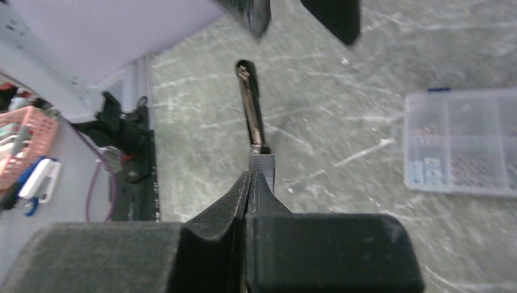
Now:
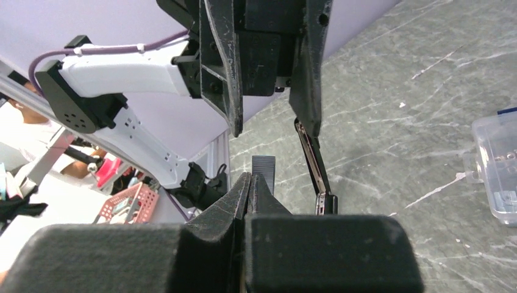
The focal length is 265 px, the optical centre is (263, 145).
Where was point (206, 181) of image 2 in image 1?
[122, 115]
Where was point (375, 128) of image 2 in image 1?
[316, 81]
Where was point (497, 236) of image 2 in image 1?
[402, 198]
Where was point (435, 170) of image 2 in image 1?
[364, 134]
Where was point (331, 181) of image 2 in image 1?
[266, 132]
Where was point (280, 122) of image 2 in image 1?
[214, 55]
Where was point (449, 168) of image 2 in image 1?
[376, 133]
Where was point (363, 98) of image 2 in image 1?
[307, 45]
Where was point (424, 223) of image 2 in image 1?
[346, 182]
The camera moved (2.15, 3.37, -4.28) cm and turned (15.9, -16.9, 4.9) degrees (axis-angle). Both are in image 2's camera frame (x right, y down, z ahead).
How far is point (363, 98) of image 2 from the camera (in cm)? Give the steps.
In image 1: (307, 45)
Lens distortion: small
Corrected for the turn = (307, 45) rotated by (-15.9, 16.9, -4.9) degrees = (382, 111)
Shift in x = 382 - 363 = 19 px
Pixels from centre = 382 - 263 = 119 px
Depth = (focal length * move right - pixels from centre * move ahead) / shift = (265 * 2.15 - 119 * (-4.28)) / 19 = (569.75 - (-509.32)) / 19 = 1079.07 / 19 = 56.8 cm
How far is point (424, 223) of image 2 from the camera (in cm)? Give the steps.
In image 1: (346, 182)
Lens distortion: small
Corrected for the turn = (346, 182) rotated by (-15.9, 16.9, -4.9) degrees = (464, 263)
Shift in x = 464 - 424 = 40 px
Pixels from centre = 464 - 263 = 201 px
Depth = (focal length * move right - pixels from centre * move ahead) / shift = (265 * 2.15 - 201 * (-4.28)) / 40 = (569.75 - (-860.28)) / 40 = 1430.03 / 40 = 35.8 cm
